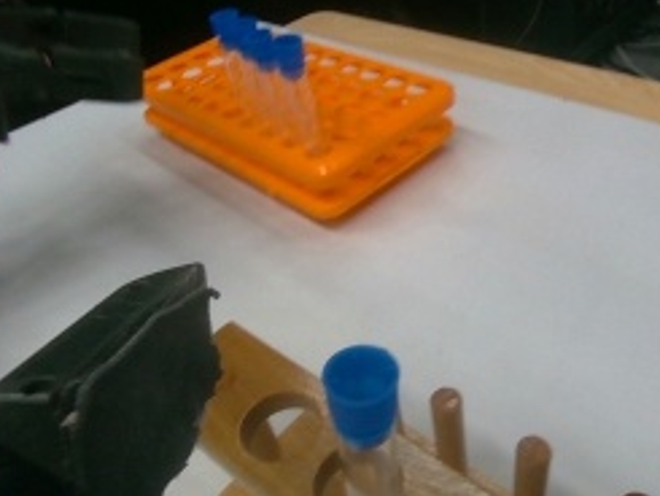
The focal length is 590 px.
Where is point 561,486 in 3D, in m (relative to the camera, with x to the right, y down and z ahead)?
(0.090, 0.093, 0.215)

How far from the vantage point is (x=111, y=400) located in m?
0.067

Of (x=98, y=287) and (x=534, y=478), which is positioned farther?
(x=98, y=287)

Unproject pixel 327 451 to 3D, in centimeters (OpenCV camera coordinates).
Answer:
(0.0, 5.4, 15.5)

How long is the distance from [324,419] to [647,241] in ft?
0.752

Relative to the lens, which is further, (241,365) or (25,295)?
(25,295)

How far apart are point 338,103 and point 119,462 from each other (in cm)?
34.5

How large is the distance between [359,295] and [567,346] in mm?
112

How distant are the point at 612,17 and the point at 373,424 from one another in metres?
1.962

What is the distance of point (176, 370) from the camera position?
80mm

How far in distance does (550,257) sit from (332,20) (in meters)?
0.492

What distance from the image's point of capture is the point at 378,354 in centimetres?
12.5

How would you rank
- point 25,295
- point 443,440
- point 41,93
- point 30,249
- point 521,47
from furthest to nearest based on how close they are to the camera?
point 521,47 → point 30,249 → point 25,295 → point 41,93 → point 443,440

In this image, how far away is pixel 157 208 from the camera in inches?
16.73

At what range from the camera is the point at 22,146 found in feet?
1.769

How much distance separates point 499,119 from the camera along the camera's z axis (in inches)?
16.72

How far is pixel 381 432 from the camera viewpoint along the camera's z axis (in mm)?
125

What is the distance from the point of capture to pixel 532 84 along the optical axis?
0.495 metres

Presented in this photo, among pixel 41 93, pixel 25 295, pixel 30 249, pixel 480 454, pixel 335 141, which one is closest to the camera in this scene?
pixel 480 454

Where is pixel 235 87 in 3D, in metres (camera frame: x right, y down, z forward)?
(-0.058, -0.102, 0.385)

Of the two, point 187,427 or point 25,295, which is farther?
point 25,295

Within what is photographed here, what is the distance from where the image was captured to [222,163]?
0.428m

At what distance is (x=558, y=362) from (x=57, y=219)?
0.353 meters
